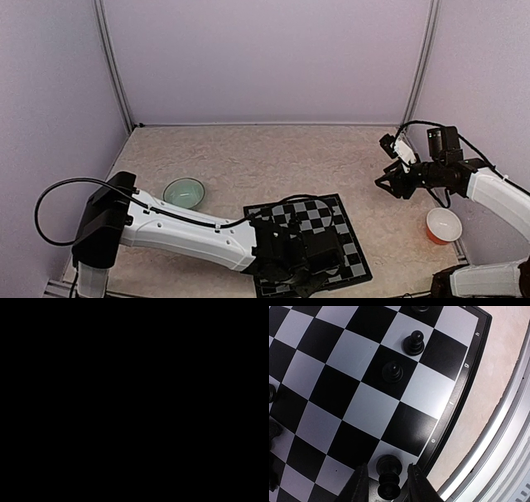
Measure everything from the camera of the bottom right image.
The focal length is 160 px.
the board seen at (336, 393) along-axis offset from the fingertips: 43 millimeters
the little black pawn seen at (389, 483) lateral offset from jaws: 1 millimeter to the right
the board seen at (336, 393) L-R distance from jaws: 37 millimeters to the left
depth reading for the little black pawn seen at (389, 483): 86 millimeters
vertical aim offset for the board seen at (336, 393), gripper frame: 34 millimeters up
